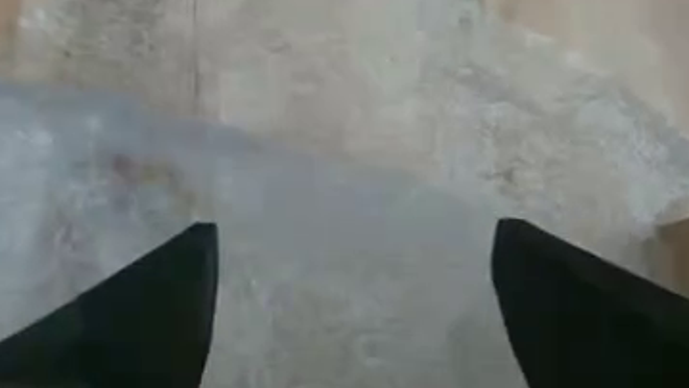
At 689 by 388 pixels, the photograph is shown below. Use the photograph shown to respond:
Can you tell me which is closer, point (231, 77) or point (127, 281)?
point (127, 281)

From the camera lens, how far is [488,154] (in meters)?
0.28

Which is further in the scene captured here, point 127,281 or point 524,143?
point 524,143

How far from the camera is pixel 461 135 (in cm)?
28.4

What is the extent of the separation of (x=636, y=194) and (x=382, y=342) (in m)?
0.14

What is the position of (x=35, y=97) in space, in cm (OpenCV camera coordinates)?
(-13.0, -4.0, 24.9)

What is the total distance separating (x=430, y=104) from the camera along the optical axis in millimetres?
285

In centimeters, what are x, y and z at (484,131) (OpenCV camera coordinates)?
(6.3, -2.9, 28.6)

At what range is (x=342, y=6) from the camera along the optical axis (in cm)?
28.9

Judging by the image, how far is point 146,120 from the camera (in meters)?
0.26

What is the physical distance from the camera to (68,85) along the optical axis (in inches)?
9.96

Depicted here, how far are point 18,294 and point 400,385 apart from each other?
0.15 meters

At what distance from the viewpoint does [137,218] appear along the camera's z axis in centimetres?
24.6

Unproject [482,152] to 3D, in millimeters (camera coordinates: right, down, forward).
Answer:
(61, -19, 284)

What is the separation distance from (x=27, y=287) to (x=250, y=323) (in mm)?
86

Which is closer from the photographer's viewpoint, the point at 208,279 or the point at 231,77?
the point at 208,279

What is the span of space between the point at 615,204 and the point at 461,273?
0.266ft

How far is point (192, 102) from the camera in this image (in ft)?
0.86

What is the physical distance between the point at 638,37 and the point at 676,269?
0.385 feet

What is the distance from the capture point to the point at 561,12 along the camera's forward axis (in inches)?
12.27

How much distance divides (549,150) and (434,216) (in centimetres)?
6.5
